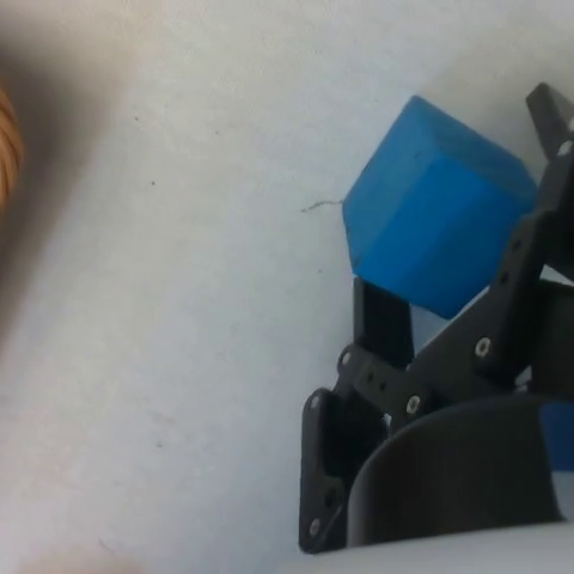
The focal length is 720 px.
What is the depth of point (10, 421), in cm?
33.0
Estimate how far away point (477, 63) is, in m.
0.251
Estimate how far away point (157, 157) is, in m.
0.262
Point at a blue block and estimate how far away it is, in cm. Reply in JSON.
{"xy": [433, 208], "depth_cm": 22.5}
